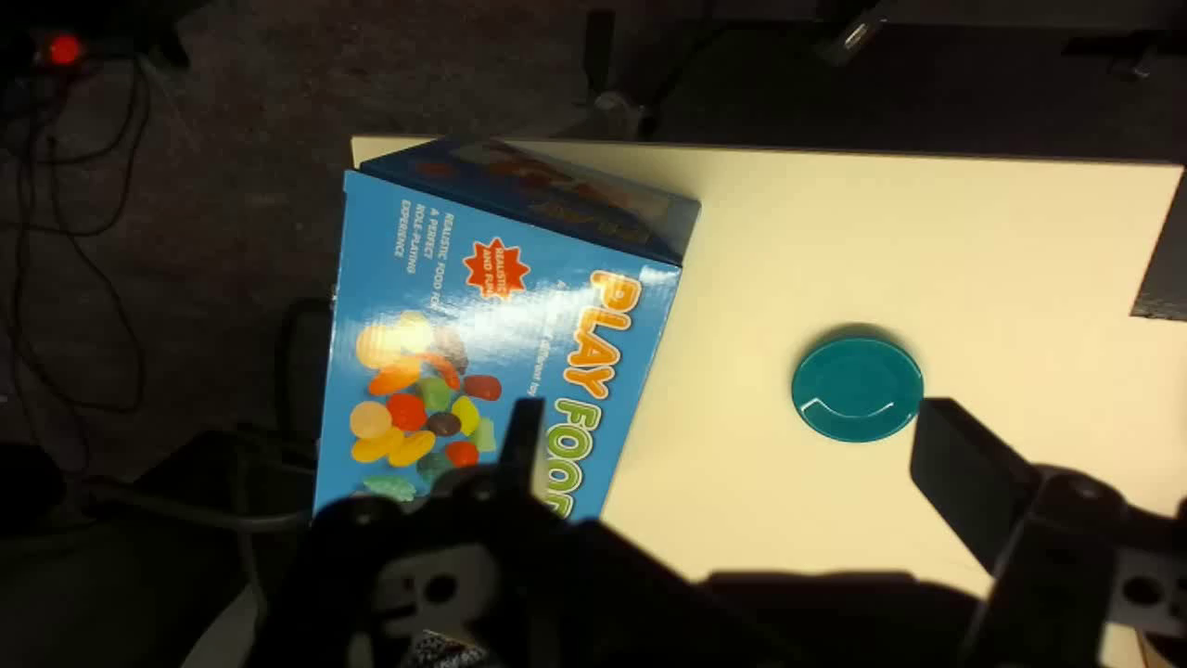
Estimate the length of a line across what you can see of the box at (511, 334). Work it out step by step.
True size ≈ 20.4 cm
Edges: (333, 318), (656, 348)
Apparent size = √((656 − 333)² + (348 − 318)²) = 324 px
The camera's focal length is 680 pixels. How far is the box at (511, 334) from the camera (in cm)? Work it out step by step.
Depth = focal length × true size / apparent size = 680 × 20.4 / 324 = 42.8 cm
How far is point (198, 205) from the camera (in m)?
1.67
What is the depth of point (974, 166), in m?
0.48
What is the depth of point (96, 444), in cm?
209.5
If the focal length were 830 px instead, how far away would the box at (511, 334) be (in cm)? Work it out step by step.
Depth = focal length × true size / apparent size = 830 × 20.4 / 324 = 52.3 cm
